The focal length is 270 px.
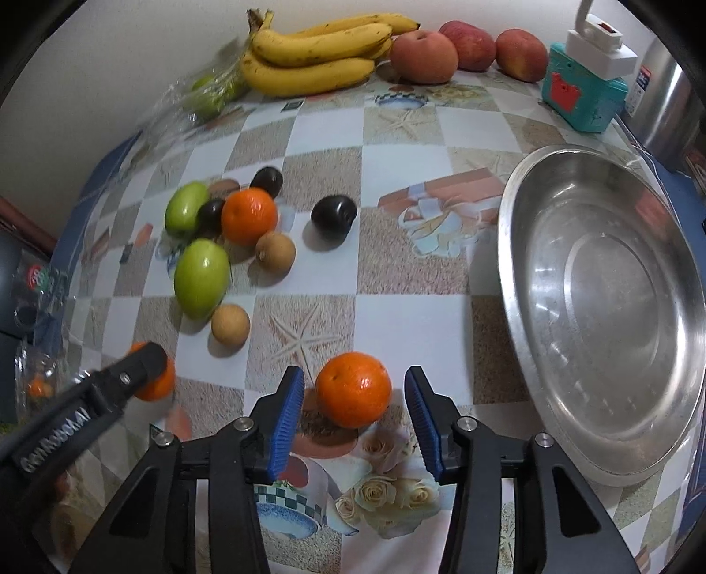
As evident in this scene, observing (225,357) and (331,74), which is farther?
(331,74)

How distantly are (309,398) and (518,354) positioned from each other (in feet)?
0.362

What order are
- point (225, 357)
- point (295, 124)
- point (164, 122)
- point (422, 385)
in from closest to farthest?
point (422, 385)
point (225, 357)
point (295, 124)
point (164, 122)

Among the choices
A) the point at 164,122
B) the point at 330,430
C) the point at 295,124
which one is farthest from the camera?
the point at 164,122

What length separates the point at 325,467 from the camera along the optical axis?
130 mm

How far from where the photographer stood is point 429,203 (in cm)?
16.5

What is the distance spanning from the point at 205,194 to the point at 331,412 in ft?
0.646

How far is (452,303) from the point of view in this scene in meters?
0.146

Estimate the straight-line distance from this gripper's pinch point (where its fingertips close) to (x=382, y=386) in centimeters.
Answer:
1.8

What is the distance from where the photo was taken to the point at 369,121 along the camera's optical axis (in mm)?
198

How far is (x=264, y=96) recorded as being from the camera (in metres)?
0.262

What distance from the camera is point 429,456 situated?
0.220ft

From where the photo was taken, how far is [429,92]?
20.4cm

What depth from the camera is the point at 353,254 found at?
0.544 ft

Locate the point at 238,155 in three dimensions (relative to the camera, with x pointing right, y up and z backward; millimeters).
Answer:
(-110, 144, -218)

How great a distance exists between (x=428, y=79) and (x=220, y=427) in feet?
1.161

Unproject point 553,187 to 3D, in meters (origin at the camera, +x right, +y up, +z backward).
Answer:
(0.144, 0.083, -0.140)

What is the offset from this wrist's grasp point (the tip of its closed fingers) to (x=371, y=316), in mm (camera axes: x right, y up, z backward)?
(10, 29, -23)

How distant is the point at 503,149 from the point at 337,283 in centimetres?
17.5

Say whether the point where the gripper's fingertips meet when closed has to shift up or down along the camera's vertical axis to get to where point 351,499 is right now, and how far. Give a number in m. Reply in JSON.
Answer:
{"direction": "down", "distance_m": 0.072}

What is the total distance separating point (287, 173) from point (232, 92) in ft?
0.702

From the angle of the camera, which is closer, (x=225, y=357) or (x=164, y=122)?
(x=225, y=357)

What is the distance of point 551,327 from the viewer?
0.419 feet

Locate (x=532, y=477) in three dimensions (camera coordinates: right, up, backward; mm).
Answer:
(47, -45, -47)

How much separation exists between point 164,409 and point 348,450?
0.469ft

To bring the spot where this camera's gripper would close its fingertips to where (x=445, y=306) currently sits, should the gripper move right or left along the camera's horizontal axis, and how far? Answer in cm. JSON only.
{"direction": "right", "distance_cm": 5.2}

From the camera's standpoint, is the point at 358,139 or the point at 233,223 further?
the point at 358,139
